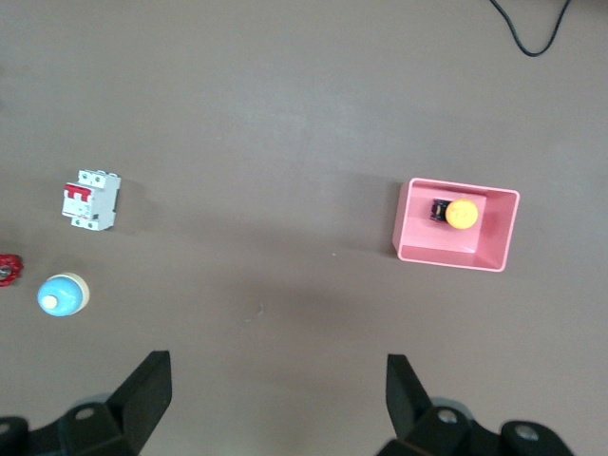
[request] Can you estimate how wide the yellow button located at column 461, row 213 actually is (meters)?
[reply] Maybe 0.041 m.
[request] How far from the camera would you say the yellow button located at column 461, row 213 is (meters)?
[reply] It's about 0.461 m away.
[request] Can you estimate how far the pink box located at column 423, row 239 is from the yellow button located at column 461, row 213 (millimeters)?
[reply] Roughly 97 mm.
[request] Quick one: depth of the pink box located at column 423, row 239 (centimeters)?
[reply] The camera is 54.9 cm from the pink box located at column 423, row 239.
